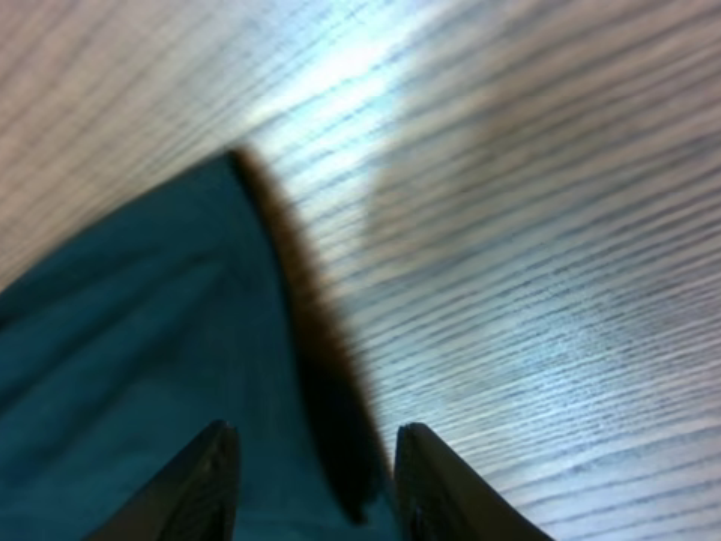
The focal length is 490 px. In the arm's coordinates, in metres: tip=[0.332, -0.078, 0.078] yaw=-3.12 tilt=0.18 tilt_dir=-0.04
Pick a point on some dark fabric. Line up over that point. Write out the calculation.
Dark fabric: pixel (17, 415)
Going straight down, the gripper lands at: (361, 271)
Gap right in the picture ~ -0.158 m
Gap up in the picture ~ -0.087 m
Picture right, in the arm's axes = (cos(yaw), sin(yaw)) = (cos(-3.12), sin(-3.12)) = (-1.000, -0.022)
Picture up, in the arm's axes = (-sin(yaw), cos(yaw)) = (0.022, -1.000)
Move = gap right * picture right + gap up * picture up = -0.158 * (-1.000, -0.022) + (-0.087) * (0.022, -1.000) = (0.156, 0.090) m
Target = tip + move = (0.332, -0.078) + (0.156, 0.090) = (0.488, 0.012) m
Length of the move = sqrt(0.156**2 + 0.090**2) = 0.180 m
Lined up already (within 0.02 m)? 0.180 >= 0.02, so no
